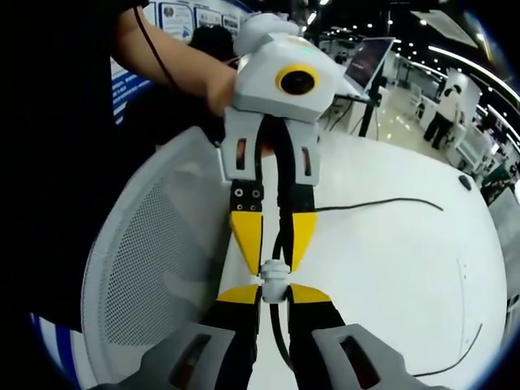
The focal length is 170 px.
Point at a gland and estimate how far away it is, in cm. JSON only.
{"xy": [275, 283], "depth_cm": 11.1}
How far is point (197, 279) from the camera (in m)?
0.25
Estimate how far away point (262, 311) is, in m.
0.21
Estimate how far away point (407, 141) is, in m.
2.07
